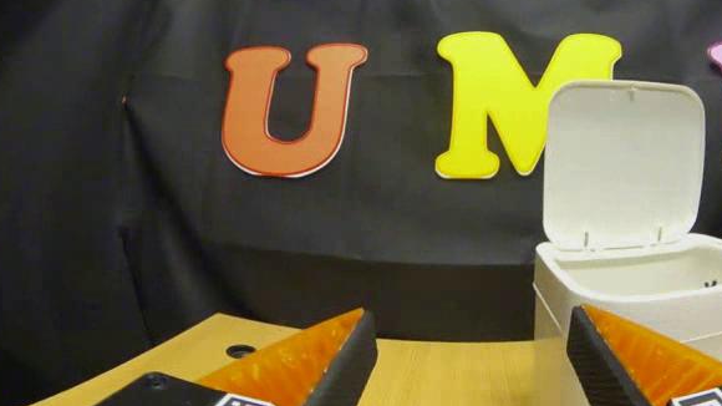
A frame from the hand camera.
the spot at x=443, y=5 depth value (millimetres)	617
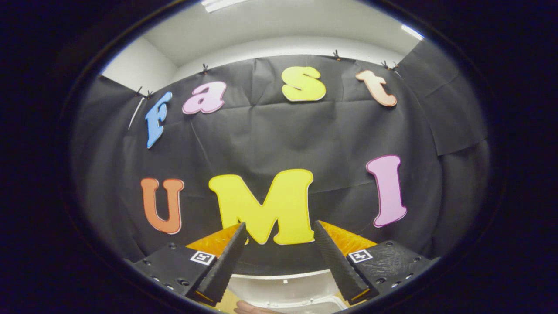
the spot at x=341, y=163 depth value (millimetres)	441
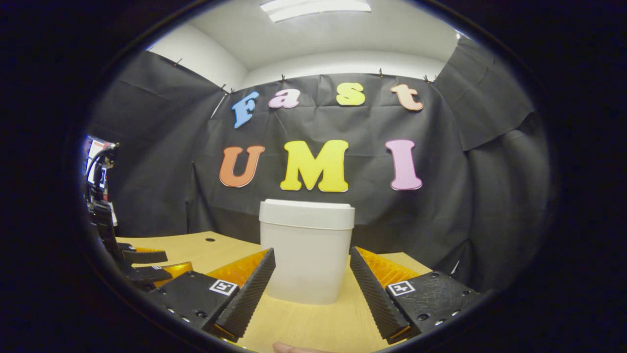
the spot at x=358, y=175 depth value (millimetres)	753
